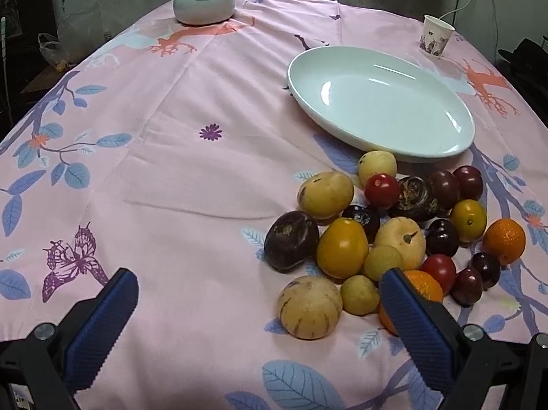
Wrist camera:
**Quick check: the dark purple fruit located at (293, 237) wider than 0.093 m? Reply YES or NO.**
NO

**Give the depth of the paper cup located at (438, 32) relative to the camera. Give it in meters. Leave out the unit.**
0.467

